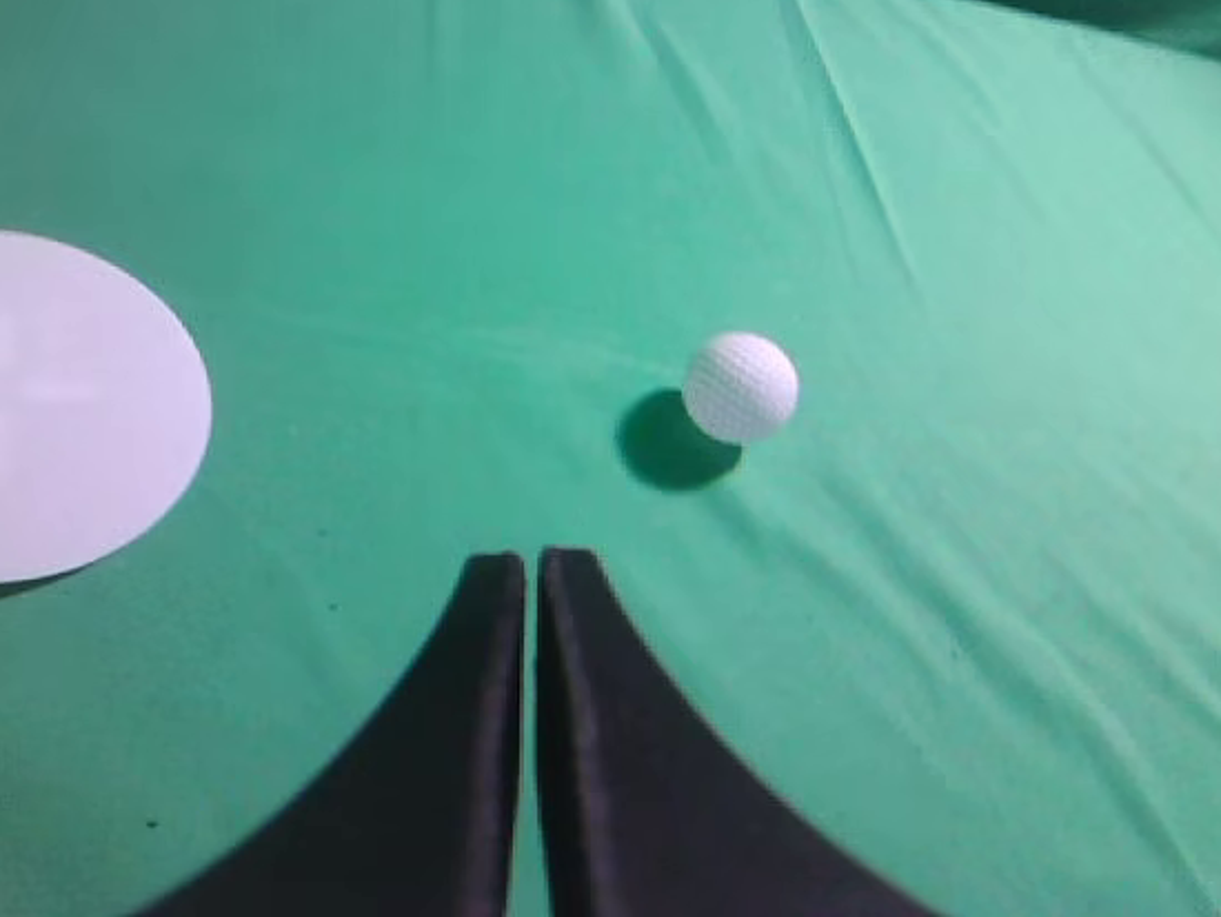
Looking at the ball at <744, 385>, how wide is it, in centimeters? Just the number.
3.9
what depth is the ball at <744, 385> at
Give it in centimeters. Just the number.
37.7
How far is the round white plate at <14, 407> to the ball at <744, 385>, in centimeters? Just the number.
23.2
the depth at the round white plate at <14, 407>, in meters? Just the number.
0.320
